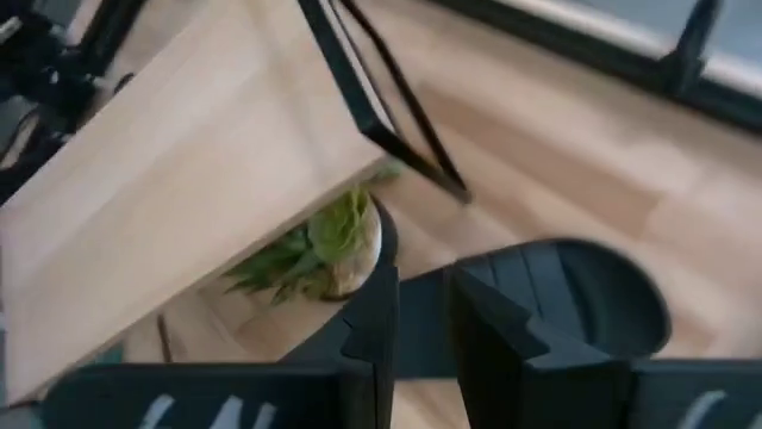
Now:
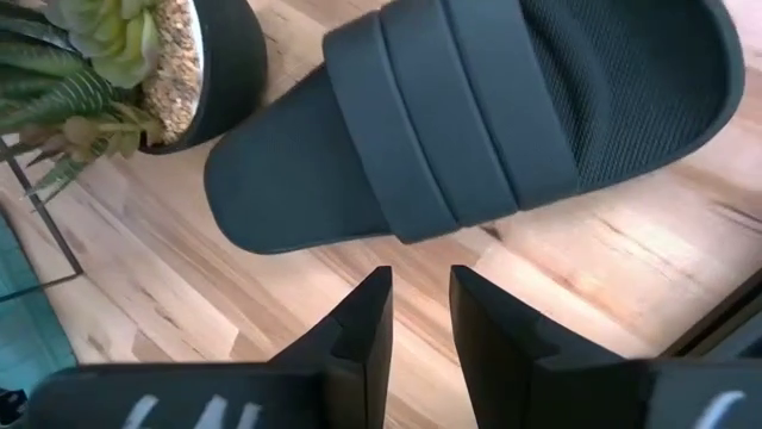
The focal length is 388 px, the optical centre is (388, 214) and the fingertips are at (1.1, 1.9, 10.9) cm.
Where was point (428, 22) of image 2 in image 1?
[515, 262]
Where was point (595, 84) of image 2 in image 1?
[601, 308]
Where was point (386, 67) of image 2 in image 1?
[491, 279]
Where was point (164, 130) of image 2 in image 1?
[336, 291]
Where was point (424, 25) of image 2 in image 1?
[513, 264]
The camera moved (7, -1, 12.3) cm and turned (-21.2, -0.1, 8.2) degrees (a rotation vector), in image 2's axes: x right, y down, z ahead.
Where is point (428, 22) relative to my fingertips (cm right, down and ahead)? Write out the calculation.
Same point in image 1: (515, 262)
Lens distortion: small
With the camera's turn undone = (515, 262) rotated by (21.2, 0.1, -8.2) degrees = (515, 97)
Parallax in x = 515 - 428 = 87 px
Pixels from centre = 515 - 388 = 127 px
Depth = (focal length * move right - pixels from centre * move ahead) / parallax = (388 * 7 - 127 * 12.3) / 87 = (2716 - 1562.1) / 87 = 1153.9 / 87 = 13.3 cm
Right of the camera = (x - centre x) * depth / focal length = (428 - 388) * 13.3 / 388 = 1.4 cm
Down from the camera = (y - centre y) * depth / focal length = (22 - 214) * 13.3 / 388 = -6.6 cm
Offset = (right, down, depth) - fingertips = (1.4, -6.6, 13.3) - (1.1, 1.9, 10.9) = (0.3, -8.5, 2.4) cm
Between the fingers? no
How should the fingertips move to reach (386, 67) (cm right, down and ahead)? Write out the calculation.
Same point in image 1: (491, 279)
Lens distortion: small
With the camera's turn undone = (491, 279) rotated by (21.2, 0.1, -8.2) degrees = (491, 118)
Parallax in x = 491 - 386 = 105 px
Pixels from centre = 491 - 388 = 103 px
Depth = (focal length * move right - pixels from centre * move ahead) / parallax = (388 * 7 - 103 * 12.3) / 105 = (2716 - 1266.9) / 105 = 1449.1 / 105 = 13.8 cm
Right of the camera = (x - centre x) * depth / focal length = (386 - 388) * 13.8 / 388 = -0.1 cm
Down from the camera = (y - centre y) * depth / focal length = (67 - 214) * 13.8 / 388 = -5.2 cm
Offset = (right, down, depth) - fingertips = (-0.1, -5.2, 13.8) - (1.1, 1.9, 10.9) = (-1.2, -7.1, 2.9) cm
Between the fingers? no
